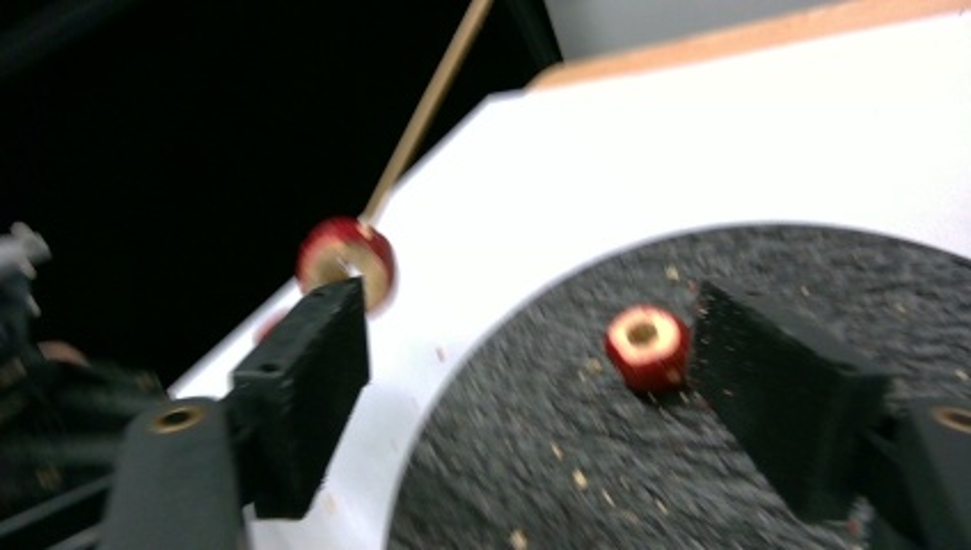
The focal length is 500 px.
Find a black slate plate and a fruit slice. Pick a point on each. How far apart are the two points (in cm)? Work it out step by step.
Black slate plate: at (557, 464), depth: about 18.0 cm
Fruit slice: at (649, 338), depth: about 17.9 cm
Difference across the image: about 5.6 cm
Depth difference = 18.0 - 17.9 = 0.1 cm
Distance = sqrt(difference across the image^2 + depth difference^2) = sqrt(5.6^2 + 0.1^2) = 5.6 cm
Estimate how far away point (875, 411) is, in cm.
6.4
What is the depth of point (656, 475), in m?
0.160
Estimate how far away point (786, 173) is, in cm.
24.0
